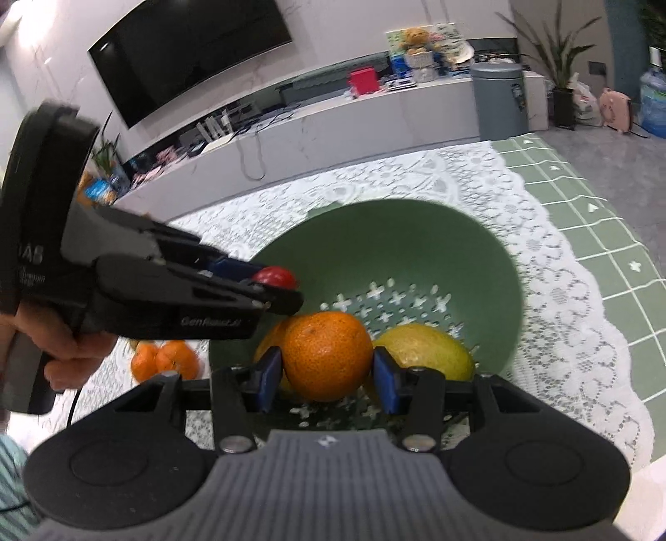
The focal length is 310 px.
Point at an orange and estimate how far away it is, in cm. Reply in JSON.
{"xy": [327, 348], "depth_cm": 12.6}
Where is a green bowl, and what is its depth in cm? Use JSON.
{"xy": [387, 261], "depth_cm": 27.1}
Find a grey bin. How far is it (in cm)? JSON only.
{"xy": [500, 96], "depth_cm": 96.9}
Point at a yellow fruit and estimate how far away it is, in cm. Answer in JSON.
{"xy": [415, 344], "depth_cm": 16.3}
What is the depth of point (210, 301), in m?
0.133
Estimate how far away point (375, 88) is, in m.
1.335
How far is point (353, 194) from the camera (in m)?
0.428
